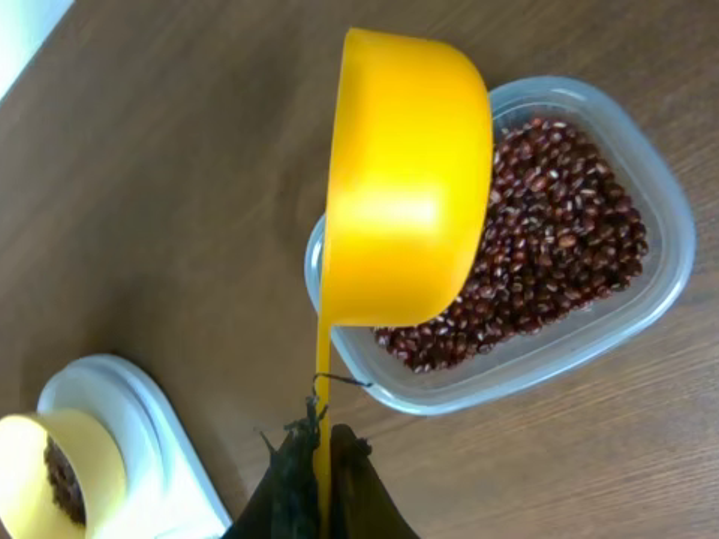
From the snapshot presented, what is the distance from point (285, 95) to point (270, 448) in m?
0.254

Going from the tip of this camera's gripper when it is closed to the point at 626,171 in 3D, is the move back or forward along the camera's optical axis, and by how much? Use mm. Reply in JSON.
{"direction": "forward", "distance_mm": 112}

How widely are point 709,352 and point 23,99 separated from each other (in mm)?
551

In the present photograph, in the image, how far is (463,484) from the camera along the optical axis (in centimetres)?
30.9

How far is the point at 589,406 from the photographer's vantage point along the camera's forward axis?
0.277 m

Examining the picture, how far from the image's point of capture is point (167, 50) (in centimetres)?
35.8

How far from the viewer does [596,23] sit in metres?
0.255

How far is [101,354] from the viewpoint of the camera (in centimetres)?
42.0

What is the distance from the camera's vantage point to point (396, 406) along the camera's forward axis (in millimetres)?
237

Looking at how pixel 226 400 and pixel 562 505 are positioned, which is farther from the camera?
pixel 226 400

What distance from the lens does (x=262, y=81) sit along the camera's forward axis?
1.083ft

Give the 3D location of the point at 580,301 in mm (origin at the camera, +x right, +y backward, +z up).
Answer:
(102, -233, -15)

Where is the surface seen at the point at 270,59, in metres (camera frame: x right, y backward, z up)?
(-0.061, -0.326, 0.143)

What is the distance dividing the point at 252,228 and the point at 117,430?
0.629 ft

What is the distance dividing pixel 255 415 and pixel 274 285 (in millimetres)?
103

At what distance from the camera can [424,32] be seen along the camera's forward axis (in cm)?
28.7

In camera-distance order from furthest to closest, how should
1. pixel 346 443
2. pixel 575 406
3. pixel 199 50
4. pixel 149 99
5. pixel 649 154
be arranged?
1. pixel 149 99
2. pixel 199 50
3. pixel 575 406
4. pixel 649 154
5. pixel 346 443

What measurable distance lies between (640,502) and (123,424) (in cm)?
34.7

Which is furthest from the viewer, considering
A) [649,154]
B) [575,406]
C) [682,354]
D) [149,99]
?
[149,99]

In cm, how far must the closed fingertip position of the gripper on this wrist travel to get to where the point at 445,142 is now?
6.4

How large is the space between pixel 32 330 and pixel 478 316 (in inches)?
17.03

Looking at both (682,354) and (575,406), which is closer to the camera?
(682,354)

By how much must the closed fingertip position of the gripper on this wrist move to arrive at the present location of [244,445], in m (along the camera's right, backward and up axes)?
(-0.082, -0.275, -0.101)

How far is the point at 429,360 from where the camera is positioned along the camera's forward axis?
0.262 metres

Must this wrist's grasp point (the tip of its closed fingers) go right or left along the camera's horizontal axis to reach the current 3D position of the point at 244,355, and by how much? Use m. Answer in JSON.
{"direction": "left", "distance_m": 0.080}

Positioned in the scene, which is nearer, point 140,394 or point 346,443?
point 346,443

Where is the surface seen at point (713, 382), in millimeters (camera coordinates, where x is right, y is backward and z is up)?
(177, -254, -57)
